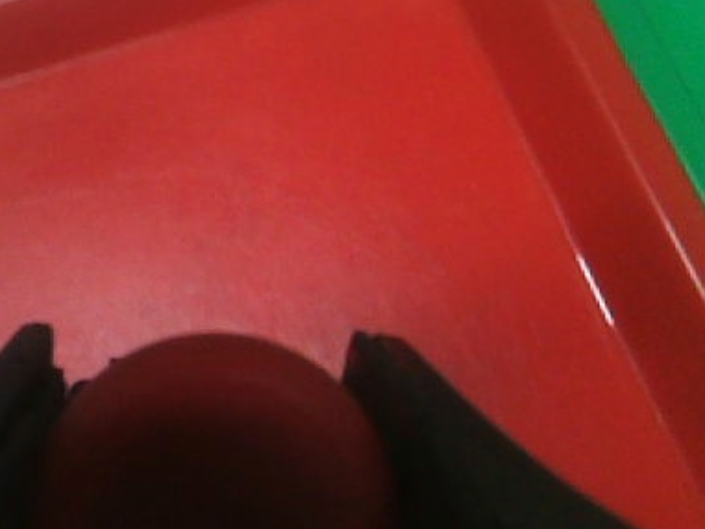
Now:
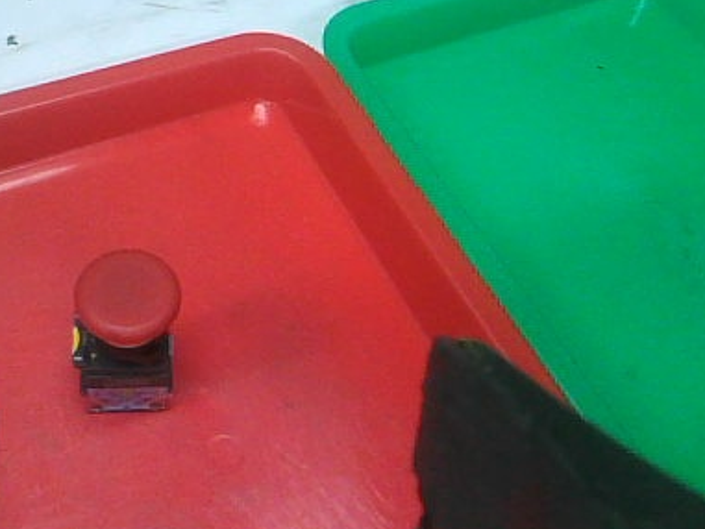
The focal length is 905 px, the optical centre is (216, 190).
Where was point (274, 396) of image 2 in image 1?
hidden
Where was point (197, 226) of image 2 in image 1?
[302, 194]
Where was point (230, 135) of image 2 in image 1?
[361, 22]
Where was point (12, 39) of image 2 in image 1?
out of view
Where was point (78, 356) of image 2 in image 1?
hidden
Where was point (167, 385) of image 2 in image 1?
hidden
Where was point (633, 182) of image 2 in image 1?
out of view
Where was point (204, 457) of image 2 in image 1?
out of view
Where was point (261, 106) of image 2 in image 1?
out of view
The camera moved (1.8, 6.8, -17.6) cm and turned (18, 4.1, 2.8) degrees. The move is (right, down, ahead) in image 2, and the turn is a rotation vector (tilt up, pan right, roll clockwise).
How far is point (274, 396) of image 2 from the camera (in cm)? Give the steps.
In image 1: hidden, so can't triangulate
Depth by eye ≈ 38.7 cm
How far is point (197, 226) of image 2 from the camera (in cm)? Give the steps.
In image 1: (302, 194)
Lens distortion: small
With the camera's turn undone = (302, 194) rotated by (-18, -4.1, -2.8) degrees = (247, 485)
Parallax in y = 485 - 226 = 259 px
Pixels from centre = 485 - 190 = 295 px
Depth = (focal length · move down - pixels from centre · move ahead) / parallax = (905 · 6.8 - 295 · (-17.6)) / 259 = (6154 - (-5192)) / 259 = 11346 / 259 = 43.8 cm
